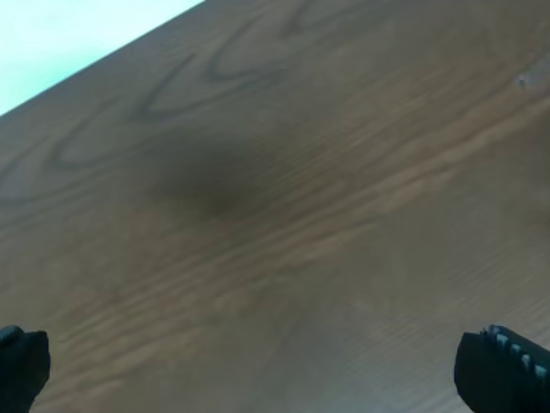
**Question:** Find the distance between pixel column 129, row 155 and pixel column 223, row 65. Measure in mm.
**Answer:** 150 mm.

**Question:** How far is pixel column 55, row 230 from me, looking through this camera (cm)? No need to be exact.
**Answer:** 48 cm.

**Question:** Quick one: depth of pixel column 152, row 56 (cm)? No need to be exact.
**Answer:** 55 cm.

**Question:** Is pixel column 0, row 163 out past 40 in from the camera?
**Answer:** No.

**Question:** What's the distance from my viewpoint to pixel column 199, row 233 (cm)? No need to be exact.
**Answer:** 46 cm.

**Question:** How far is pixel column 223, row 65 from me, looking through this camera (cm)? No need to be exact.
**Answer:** 53 cm.

